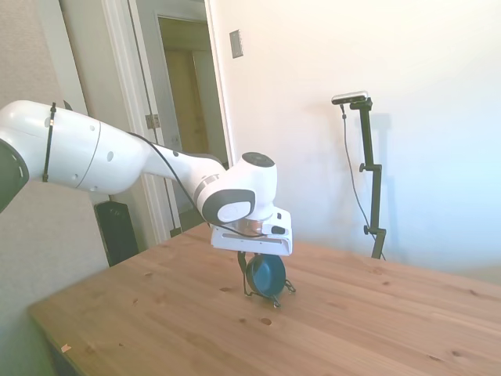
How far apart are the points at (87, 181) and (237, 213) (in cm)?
27.3
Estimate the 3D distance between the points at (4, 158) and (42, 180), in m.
0.084
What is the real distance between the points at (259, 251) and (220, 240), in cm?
9.9
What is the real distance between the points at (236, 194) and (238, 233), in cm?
16.2
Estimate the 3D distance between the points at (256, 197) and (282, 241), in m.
0.156
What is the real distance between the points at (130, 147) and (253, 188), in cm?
24.5
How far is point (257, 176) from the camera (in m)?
0.607
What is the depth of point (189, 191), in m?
0.652
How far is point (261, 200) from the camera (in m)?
0.638
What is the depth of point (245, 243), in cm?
73.9
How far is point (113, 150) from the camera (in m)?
0.447
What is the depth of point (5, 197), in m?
0.346
